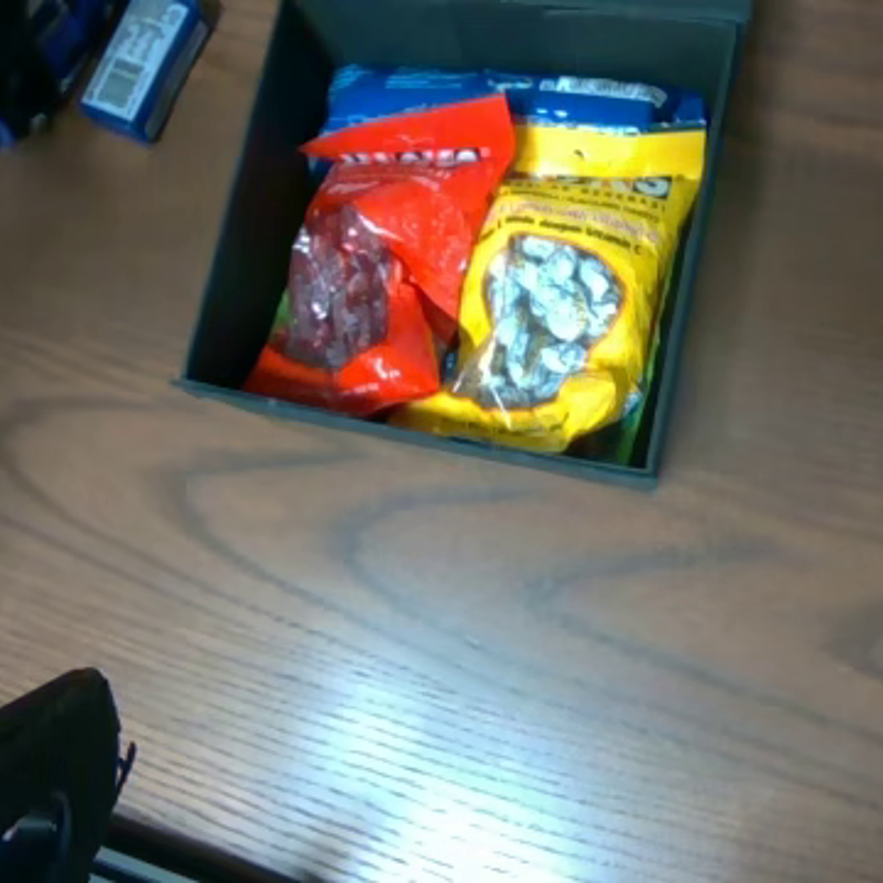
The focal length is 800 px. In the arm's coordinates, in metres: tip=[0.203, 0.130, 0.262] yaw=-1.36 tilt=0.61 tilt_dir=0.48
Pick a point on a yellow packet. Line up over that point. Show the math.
Yellow packet: pixel (580, 236)
Going straight down, the gripper lands at: (604, 608)
Gap right in the picture ≈ -0.005 m
Gap up in the picture ≈ 0.150 m
Picture right, in the arm's axes = (cos(yaw), sin(yaw)) = (cos(-1.36), sin(-1.36)) = (0.209, -0.978)
Picture up, in the arm's axes = (-sin(yaw), cos(yaw)) = (0.978, 0.209)
Move = gap right · picture right + gap up · picture up = -0.005 · (0.209, -0.978) + 0.150 · (0.978, 0.209) = (0.146, 0.036) m
New position = tip + move = (0.203, 0.130) + (0.146, 0.036) = (0.349, 0.166) m
Length of the move = √(0.146² + 0.036²) = 0.150 m
Lined up already (within 0.02 m)? 0.150 ≥ 0.02, so no
